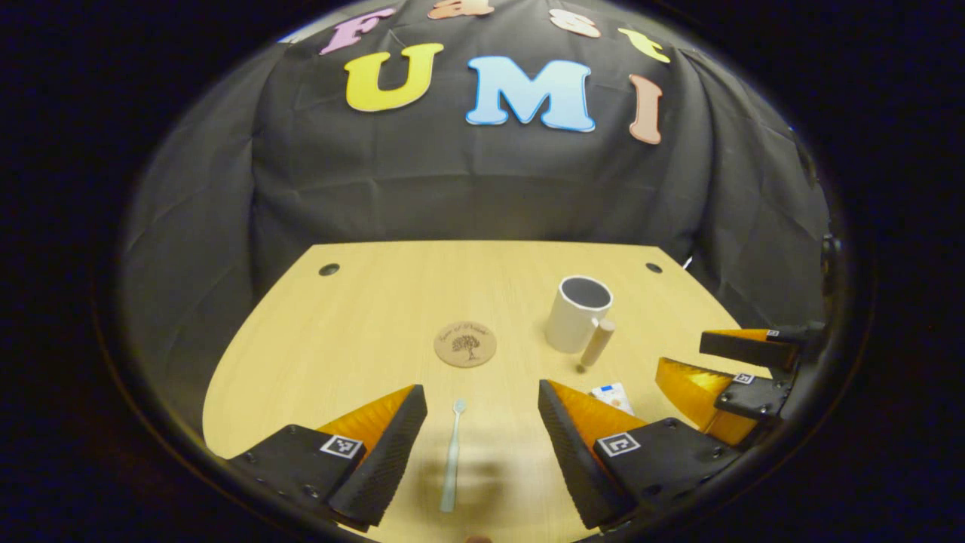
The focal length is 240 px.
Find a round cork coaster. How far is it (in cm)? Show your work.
Position in the image: (464, 342)
Endpoints: (434, 344), (495, 344)
Apparent span = 495 - 434 = 61 px
Actual span ≈ 9.3 cm
Distance = focal length · actual span / apparent span = 240 · 9.3 / 61 = 36.6 cm
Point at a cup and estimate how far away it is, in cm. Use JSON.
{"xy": [584, 296], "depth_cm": 34.8}
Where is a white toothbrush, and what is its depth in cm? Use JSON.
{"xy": [454, 442], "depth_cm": 21.4}
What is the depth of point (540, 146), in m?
0.639
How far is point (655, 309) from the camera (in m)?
0.421
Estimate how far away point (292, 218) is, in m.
0.732
